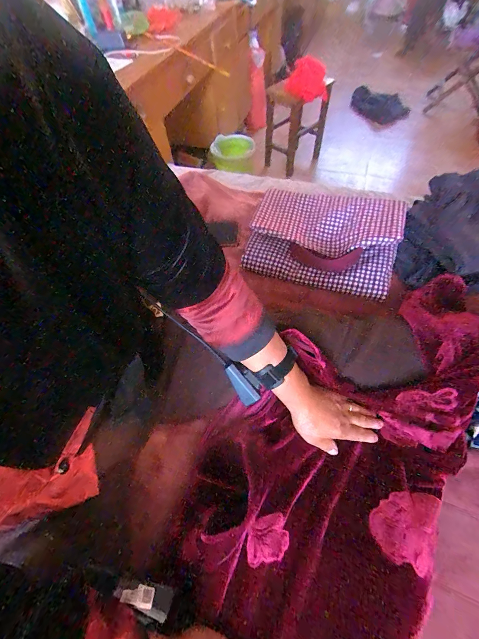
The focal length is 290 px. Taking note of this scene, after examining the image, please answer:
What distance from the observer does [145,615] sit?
1.027 ft

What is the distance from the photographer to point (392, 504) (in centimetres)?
39.9

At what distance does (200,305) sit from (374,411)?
1.152 feet

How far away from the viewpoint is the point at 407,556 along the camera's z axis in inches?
14.05

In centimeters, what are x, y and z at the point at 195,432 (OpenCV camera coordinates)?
(-7.0, 17.9, 45.3)

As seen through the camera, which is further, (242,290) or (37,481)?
(242,290)

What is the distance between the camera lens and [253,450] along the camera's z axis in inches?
17.64

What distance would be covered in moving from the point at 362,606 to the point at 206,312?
0.413m

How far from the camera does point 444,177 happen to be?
0.674 m

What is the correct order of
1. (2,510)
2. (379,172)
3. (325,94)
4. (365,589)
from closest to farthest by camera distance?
(2,510) → (365,589) → (325,94) → (379,172)

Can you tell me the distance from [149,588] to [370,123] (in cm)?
239.0

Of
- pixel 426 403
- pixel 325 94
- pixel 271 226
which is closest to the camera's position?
pixel 426 403

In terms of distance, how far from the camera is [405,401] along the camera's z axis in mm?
449

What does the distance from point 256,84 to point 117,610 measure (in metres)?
2.616

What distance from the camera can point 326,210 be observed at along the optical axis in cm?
67.8

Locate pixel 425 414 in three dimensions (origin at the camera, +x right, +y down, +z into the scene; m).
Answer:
(0.287, 0.146, 0.439)

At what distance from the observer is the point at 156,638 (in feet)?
1.017

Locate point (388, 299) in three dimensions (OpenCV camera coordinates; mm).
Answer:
(309, -42, 593)

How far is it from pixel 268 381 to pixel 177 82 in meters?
1.498

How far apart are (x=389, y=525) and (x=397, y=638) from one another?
109mm

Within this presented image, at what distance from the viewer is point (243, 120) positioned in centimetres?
227.1

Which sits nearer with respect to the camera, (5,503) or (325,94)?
(5,503)

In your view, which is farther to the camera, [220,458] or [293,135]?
[293,135]
